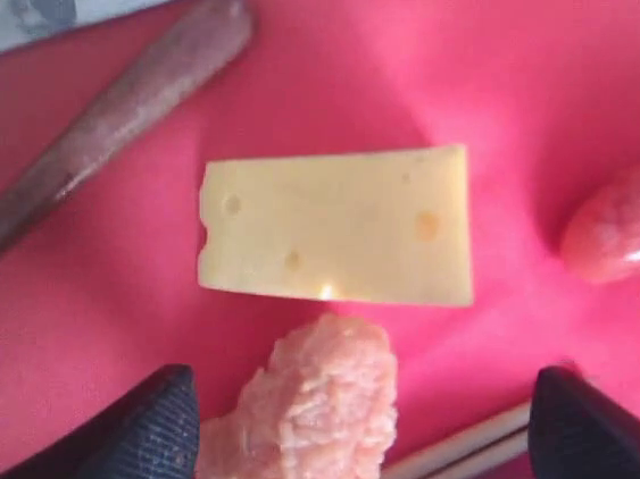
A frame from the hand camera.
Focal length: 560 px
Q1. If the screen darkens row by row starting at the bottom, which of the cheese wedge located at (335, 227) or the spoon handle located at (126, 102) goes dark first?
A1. The cheese wedge.

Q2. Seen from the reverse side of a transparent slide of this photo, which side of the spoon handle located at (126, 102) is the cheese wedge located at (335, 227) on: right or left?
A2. Left.

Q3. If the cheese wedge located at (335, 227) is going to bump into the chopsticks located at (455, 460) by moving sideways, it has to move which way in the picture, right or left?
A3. Right.

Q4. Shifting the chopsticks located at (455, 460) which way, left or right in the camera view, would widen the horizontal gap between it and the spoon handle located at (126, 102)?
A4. Right.

